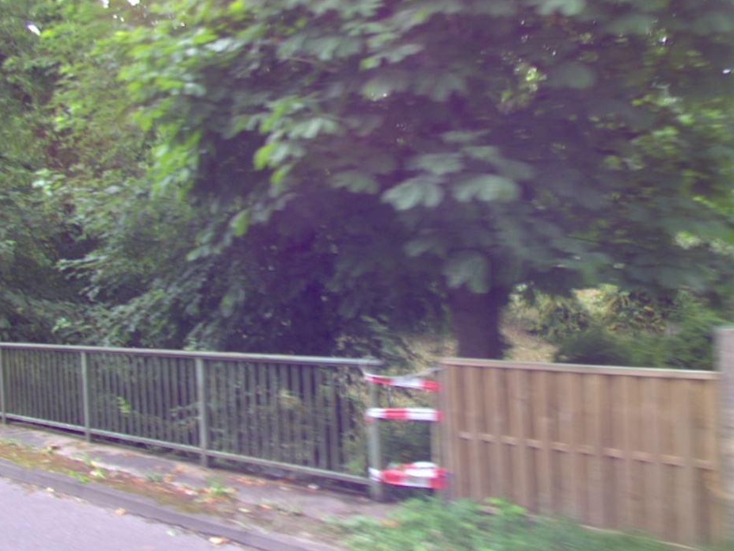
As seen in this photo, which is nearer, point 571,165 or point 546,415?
point 546,415

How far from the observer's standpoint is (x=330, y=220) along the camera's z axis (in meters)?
6.50

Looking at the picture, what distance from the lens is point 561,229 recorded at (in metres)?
5.17

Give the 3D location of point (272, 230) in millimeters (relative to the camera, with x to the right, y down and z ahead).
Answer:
(-962, -444, 8145)

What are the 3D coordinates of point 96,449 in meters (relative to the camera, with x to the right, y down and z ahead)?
(-5.77, 3.63, 16.77)

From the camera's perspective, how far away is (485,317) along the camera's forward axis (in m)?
6.31

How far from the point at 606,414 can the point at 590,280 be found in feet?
3.15

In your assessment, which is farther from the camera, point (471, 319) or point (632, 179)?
point (471, 319)

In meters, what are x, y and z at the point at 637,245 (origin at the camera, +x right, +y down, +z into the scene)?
(2.04, -0.22, 5.97)

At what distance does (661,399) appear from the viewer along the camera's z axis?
4.31 meters

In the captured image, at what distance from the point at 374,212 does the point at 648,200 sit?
2062 mm

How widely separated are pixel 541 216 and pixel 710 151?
150cm

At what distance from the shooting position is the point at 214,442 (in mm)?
19516

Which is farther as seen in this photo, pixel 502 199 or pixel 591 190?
pixel 591 190

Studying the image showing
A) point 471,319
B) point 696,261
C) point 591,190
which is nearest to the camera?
point 591,190

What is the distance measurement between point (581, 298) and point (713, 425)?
2457mm

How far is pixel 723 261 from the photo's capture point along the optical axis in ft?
20.5

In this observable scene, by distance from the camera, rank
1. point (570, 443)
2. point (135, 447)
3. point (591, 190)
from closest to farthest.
point (591, 190) < point (570, 443) < point (135, 447)

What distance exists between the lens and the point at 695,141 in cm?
608

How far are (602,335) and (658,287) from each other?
2.54 metres

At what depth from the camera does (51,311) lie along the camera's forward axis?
49.8 feet

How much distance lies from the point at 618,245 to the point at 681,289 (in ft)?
1.87

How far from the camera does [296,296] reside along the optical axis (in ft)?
24.0
